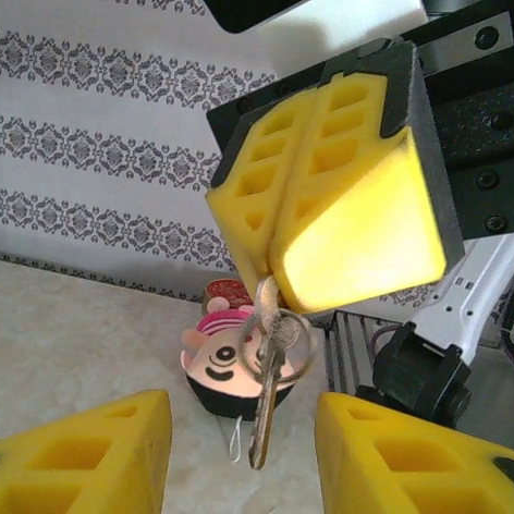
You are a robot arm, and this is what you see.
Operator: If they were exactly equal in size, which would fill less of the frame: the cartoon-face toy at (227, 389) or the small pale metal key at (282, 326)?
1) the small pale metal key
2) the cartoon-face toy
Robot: 2
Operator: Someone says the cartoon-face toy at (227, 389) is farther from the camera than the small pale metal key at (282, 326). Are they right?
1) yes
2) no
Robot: 1
